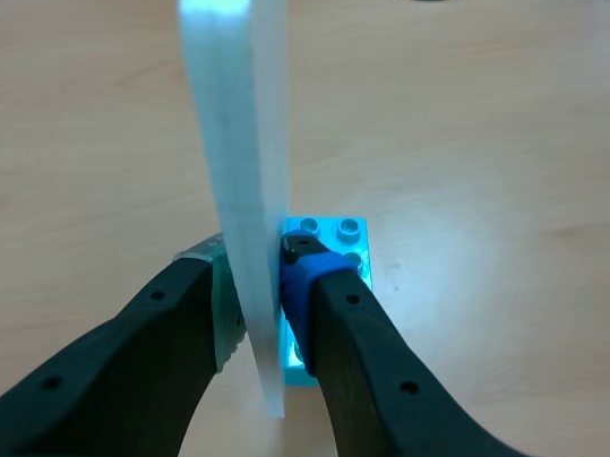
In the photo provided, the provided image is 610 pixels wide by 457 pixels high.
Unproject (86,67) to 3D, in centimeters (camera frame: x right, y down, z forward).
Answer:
(-16.5, -12.2, 33.6)

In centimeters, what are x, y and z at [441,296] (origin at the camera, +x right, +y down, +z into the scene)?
(6.4, 3.2, 20.5)

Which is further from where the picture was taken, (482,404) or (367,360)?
(482,404)

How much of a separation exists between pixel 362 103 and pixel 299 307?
211 mm

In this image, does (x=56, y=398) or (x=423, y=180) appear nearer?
(x=56, y=398)

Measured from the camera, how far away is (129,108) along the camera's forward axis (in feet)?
0.998

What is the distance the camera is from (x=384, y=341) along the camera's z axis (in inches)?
2.97

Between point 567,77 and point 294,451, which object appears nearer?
point 294,451

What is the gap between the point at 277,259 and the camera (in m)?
0.108

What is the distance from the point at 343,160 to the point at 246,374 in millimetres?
133

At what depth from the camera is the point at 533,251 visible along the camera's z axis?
0.704 feet

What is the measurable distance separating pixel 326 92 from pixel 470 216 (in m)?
0.129

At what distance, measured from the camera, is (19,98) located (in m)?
0.321

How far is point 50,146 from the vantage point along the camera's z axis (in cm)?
28.9

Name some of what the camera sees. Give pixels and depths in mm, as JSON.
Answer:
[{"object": "light-blue brick", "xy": [332, 233], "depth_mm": 177}]

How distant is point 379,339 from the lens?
76 millimetres

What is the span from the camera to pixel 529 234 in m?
0.220

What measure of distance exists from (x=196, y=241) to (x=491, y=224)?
154 mm
